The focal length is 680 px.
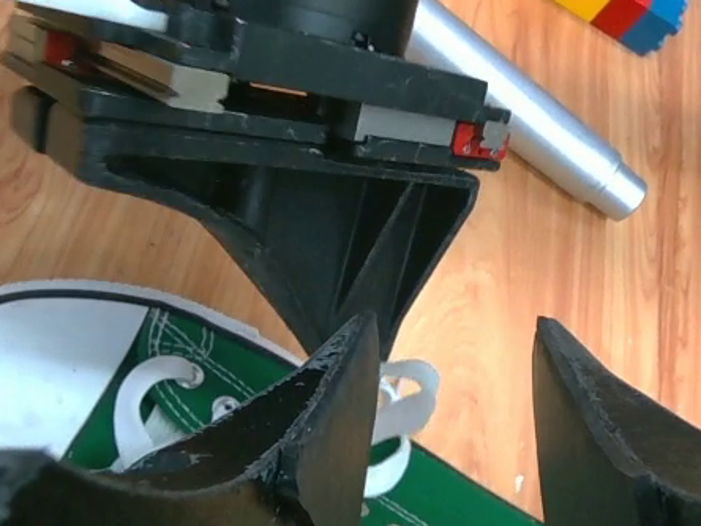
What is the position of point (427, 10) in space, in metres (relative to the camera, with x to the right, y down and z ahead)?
(0.035, -0.115, 0.307)

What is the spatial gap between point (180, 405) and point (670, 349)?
0.769 ft

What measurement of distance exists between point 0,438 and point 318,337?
0.328 feet

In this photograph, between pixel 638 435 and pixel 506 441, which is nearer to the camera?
pixel 638 435

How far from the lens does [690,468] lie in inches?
2.84

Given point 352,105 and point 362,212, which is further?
point 362,212

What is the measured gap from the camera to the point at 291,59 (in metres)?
0.124

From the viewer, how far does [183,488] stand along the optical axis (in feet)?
0.209

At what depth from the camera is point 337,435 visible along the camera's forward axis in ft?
0.329

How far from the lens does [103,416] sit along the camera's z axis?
0.222m

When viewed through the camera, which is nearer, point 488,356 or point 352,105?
point 352,105

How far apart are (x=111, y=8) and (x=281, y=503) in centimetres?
8.8

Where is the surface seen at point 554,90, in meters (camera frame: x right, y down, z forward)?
(0.110, -0.093, 0.355)

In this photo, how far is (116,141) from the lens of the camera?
0.125 meters

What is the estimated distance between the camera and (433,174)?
16.9 centimetres

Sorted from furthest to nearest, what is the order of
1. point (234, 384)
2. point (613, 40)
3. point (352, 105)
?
point (613, 40) → point (234, 384) → point (352, 105)

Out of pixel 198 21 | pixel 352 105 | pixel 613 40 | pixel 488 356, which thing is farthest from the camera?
pixel 613 40

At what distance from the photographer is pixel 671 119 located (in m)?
0.370

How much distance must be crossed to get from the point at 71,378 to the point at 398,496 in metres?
0.107

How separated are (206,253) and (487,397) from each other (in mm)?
133

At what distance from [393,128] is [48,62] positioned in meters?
0.069

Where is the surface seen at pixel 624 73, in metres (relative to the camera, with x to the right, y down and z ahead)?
(0.157, -0.109, 0.371)

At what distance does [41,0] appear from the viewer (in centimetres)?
11.7
